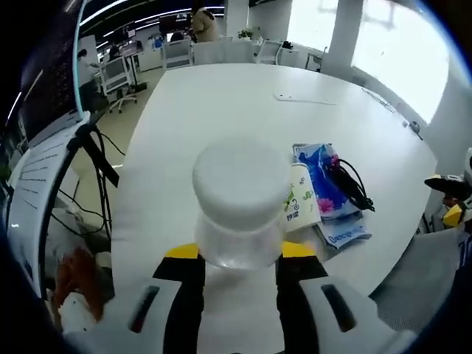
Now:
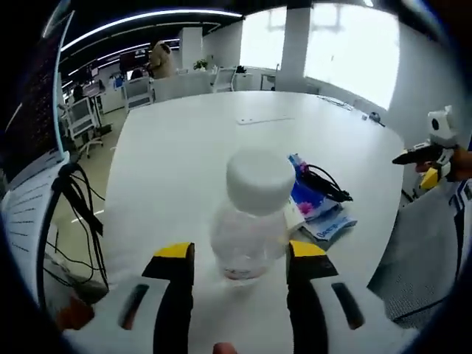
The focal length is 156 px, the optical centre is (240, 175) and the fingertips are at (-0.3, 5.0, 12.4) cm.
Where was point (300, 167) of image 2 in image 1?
[331, 159]
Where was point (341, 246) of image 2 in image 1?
[348, 256]
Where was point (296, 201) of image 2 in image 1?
[317, 195]
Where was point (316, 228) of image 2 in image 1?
[329, 231]
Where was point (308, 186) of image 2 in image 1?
[334, 182]
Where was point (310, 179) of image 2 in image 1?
[338, 175]
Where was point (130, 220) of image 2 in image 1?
[143, 181]
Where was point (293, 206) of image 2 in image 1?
[313, 202]
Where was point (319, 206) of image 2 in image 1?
[340, 208]
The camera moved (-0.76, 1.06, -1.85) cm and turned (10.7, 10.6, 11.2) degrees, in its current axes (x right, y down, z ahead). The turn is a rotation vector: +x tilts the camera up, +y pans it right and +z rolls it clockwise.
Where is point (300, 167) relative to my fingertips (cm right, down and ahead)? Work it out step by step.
In image 1: (331, 159)
Lens distortion: too large to triangulate
Depth by eye ~ 30.4 cm
Right of the camera ~ 12.3 cm
Down from the camera ~ -1.8 cm
Offset = (right, down, depth) - fingertips = (12.3, -1.8, 30.4) - (-0.3, 5.0, 12.4) = (12.6, -6.8, 18.0) cm
Between the fingers? no
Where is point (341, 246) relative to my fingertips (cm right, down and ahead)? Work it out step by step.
In image 1: (348, 256)
Lens distortion: too large to triangulate
Depth by eye ~ 20.7 cm
Right of the camera ~ 17.3 cm
Down from the camera ~ 12.2 cm
Offset = (right, down, depth) - fingertips = (17.3, 12.2, 20.7) - (-0.3, 5.0, 12.4) = (17.6, 7.2, 8.3) cm
Between the fingers? no
